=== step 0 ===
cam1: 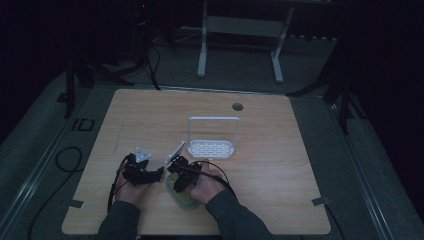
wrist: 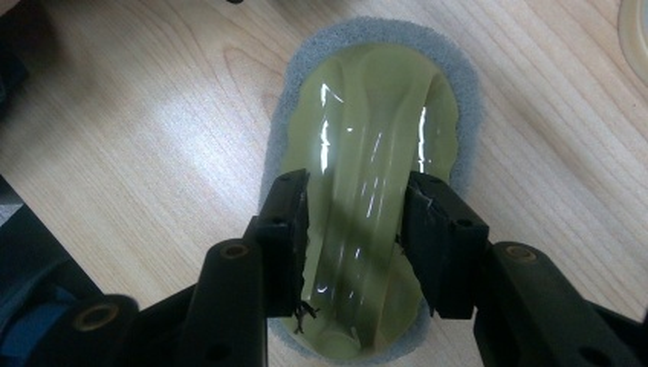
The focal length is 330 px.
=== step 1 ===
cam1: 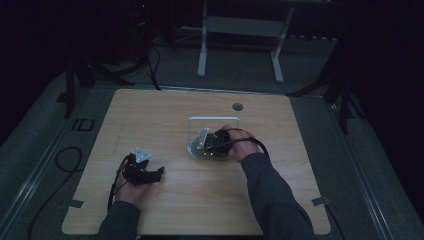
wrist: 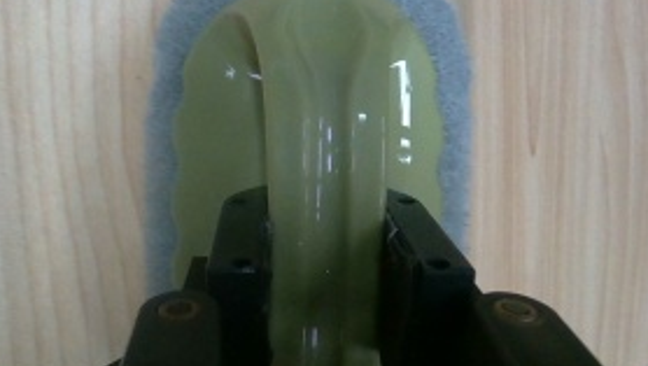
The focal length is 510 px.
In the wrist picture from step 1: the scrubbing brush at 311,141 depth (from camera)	9 cm.
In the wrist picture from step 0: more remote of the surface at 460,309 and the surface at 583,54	The surface at 583,54.
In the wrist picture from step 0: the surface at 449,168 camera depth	10 cm.
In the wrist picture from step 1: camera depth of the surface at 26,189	13 cm.
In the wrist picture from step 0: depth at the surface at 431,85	9 cm.
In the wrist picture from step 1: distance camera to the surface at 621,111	27 cm.
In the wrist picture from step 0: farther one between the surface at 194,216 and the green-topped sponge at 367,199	The surface at 194,216.
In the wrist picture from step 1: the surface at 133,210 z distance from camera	15 cm.
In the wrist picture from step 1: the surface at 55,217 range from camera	14 cm.
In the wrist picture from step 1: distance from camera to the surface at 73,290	14 cm.
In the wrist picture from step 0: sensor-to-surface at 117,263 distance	16 cm.
